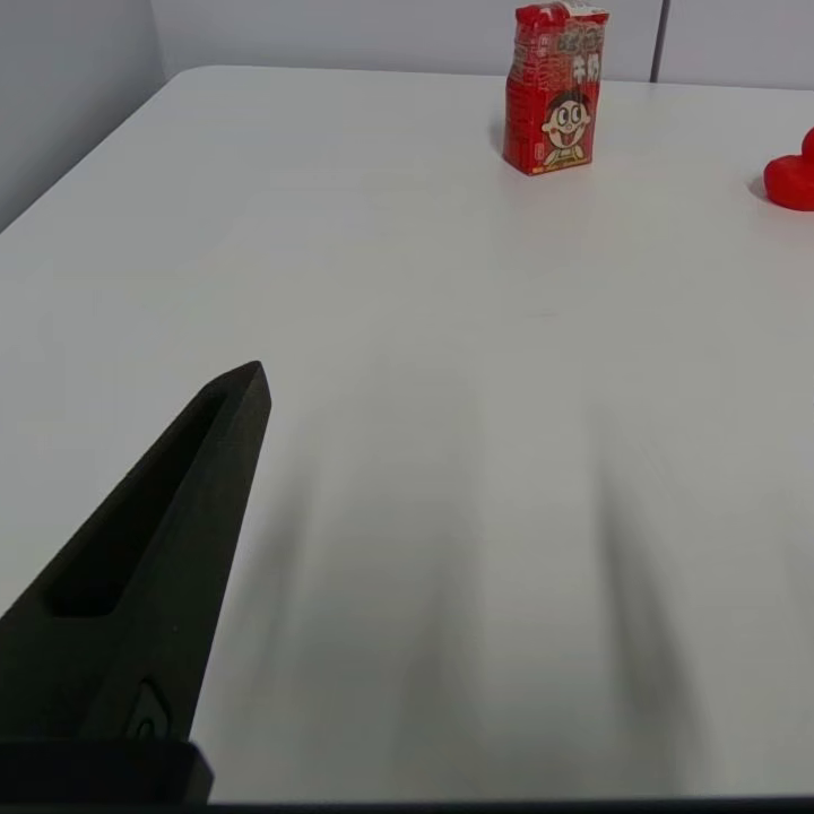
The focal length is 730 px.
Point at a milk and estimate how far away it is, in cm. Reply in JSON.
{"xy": [555, 88], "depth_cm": 41.4}
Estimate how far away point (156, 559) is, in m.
0.079
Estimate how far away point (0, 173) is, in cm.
39.0
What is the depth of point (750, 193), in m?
0.433
